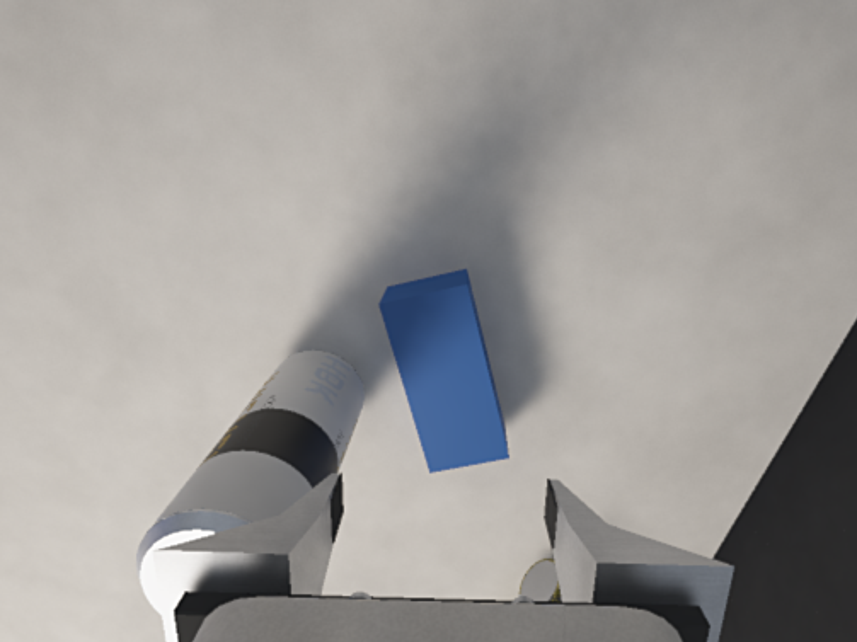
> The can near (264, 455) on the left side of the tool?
Yes
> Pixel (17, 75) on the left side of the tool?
Yes
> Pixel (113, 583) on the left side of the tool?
Yes
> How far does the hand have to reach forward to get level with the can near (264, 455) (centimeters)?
2.8
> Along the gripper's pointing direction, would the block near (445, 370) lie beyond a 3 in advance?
Yes
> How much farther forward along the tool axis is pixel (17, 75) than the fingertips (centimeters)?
12.5
